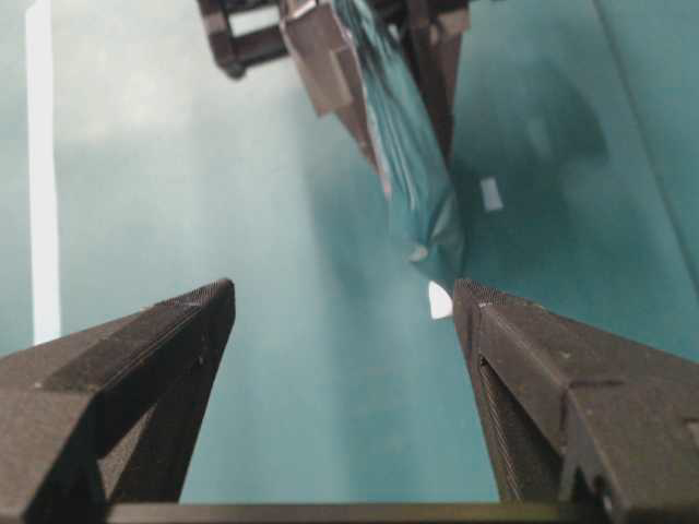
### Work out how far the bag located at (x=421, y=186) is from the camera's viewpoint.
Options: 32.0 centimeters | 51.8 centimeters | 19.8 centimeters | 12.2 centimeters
19.8 centimeters

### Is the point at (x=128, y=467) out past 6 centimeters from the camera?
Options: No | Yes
Yes

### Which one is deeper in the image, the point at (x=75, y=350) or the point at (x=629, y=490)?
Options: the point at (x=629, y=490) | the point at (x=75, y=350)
the point at (x=75, y=350)

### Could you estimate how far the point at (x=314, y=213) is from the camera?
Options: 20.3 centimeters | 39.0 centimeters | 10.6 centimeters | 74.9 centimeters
39.0 centimeters

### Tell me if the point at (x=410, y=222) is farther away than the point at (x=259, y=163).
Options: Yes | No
No

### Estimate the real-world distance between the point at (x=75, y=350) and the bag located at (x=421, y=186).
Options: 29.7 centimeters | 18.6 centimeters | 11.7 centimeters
11.7 centimeters

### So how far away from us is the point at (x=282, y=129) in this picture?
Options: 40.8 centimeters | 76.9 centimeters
40.8 centimeters

